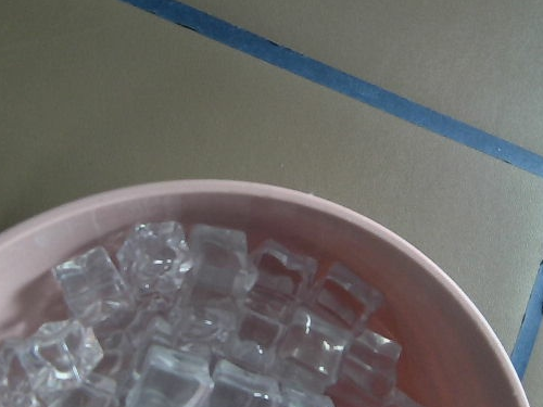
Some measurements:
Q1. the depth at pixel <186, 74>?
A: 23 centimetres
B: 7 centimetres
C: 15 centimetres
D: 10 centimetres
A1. A

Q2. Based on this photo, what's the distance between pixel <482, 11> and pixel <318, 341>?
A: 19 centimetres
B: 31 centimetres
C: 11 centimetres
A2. A

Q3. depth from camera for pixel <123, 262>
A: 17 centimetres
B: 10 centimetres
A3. A

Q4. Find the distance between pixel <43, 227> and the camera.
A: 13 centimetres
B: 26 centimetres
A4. A

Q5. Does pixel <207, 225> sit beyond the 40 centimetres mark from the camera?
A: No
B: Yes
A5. A

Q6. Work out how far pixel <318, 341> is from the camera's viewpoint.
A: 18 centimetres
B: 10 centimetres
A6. A

